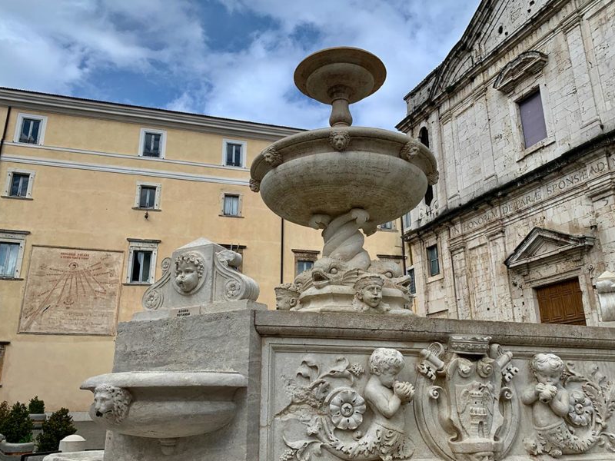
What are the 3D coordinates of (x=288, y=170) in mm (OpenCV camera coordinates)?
(-198, -633, 5304)

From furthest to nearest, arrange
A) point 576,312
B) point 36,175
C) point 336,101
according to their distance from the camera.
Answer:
point 36,175 > point 576,312 > point 336,101

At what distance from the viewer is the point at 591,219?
42.5 ft

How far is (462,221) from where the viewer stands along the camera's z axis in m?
17.8

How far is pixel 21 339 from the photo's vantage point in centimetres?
1897

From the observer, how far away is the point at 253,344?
11.7ft

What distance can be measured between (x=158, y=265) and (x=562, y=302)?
15557 mm

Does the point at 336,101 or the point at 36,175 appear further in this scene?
the point at 36,175

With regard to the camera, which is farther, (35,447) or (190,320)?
(35,447)

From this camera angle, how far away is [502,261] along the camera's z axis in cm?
1574

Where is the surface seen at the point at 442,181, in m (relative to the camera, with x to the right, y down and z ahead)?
(5.15, -1.86, 19.34)

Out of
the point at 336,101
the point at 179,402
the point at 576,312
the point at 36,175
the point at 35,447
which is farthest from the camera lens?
the point at 36,175

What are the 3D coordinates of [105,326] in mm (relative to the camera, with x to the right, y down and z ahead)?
(-8034, 3841, 20076)

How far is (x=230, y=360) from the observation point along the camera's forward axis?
3.58 metres

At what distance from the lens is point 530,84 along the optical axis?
15895 mm

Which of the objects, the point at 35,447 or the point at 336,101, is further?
the point at 35,447

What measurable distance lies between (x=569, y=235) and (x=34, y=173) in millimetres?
20205

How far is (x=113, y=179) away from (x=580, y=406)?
837 inches

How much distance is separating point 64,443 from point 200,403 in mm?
3545

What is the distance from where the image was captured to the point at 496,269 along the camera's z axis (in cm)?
1594

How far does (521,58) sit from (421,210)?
268 inches

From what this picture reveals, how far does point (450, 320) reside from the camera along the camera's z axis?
13.4ft

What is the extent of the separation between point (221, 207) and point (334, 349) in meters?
19.9
